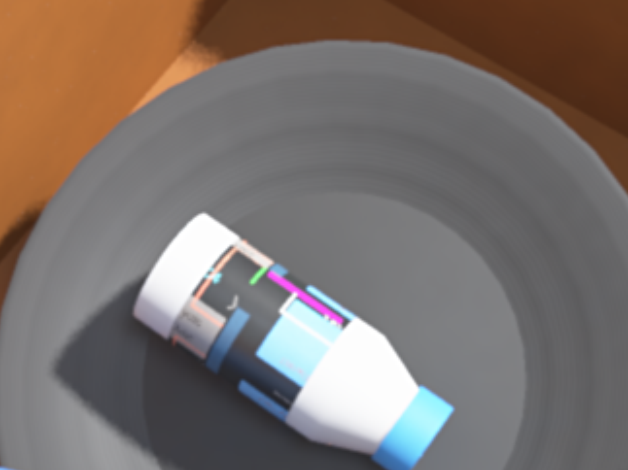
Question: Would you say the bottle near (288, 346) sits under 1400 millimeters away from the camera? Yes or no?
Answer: yes

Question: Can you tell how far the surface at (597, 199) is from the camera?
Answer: about 627 millimeters

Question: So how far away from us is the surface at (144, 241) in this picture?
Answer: about 667 millimeters

